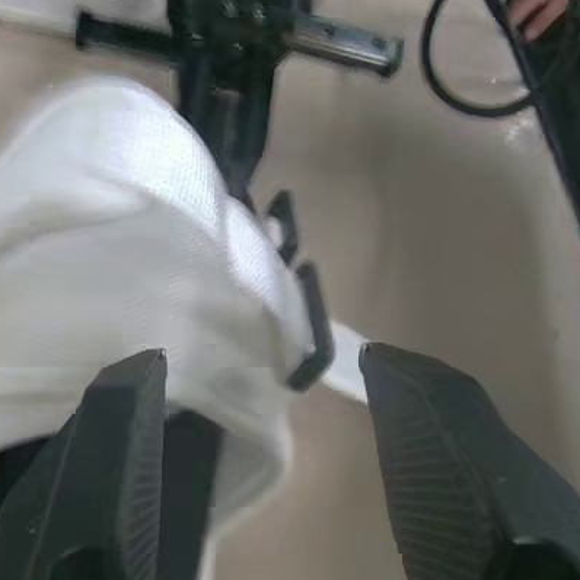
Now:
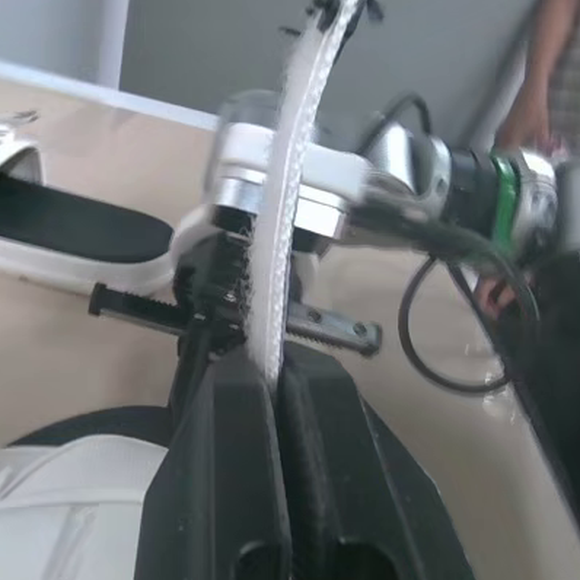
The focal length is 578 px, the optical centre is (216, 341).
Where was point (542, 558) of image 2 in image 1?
[554, 282]
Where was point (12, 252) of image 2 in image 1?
out of view
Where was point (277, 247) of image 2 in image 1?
moved
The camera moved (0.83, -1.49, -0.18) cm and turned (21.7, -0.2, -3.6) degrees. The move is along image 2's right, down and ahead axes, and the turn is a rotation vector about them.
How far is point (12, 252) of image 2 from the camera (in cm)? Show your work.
Same point in image 1: out of view, so can't triangulate
Depth by eye ≈ 31.6 cm
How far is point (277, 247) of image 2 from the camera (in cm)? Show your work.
Same point in image 1: it moved, so can't triangulate
Depth by eye ≈ 8.2 cm
